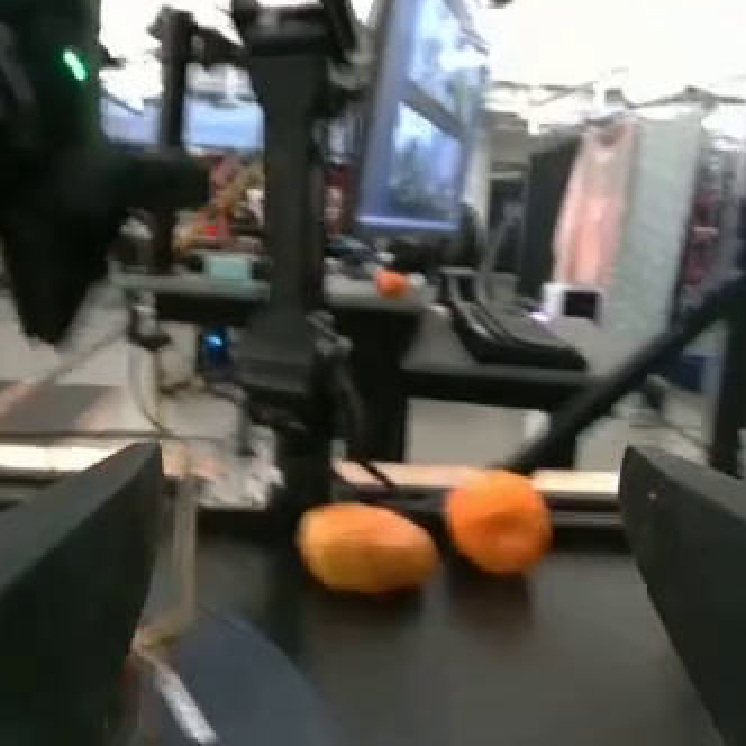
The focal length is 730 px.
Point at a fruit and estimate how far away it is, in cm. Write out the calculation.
Position in the image: (371, 553)
Edges: (299, 549), (434, 549)
Size in pixels = 434 - 299 = 135 px
True size ≈ 9.5 cm
Depth = focal length * true size / size in pixels = 730 * 9.5 / 135 = 51.4 cm
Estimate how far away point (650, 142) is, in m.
3.622
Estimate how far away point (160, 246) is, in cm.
114.1
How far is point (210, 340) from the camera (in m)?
1.075
